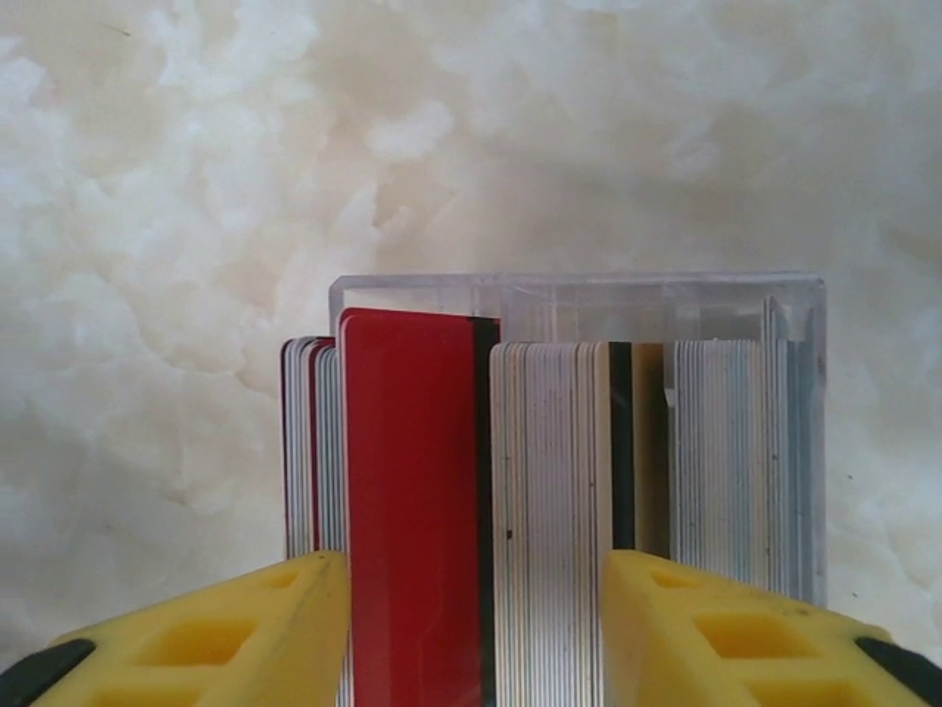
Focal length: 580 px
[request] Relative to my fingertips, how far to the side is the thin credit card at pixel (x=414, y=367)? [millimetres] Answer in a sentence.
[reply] The lateral offset of the thin credit card at pixel (x=414, y=367) from the gripper fingertips is 10 millimetres left.
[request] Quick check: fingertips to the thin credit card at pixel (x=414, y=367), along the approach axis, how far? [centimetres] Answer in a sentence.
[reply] The gripper's remaining advance to be level with the thin credit card at pixel (x=414, y=367) is 1.9 centimetres.
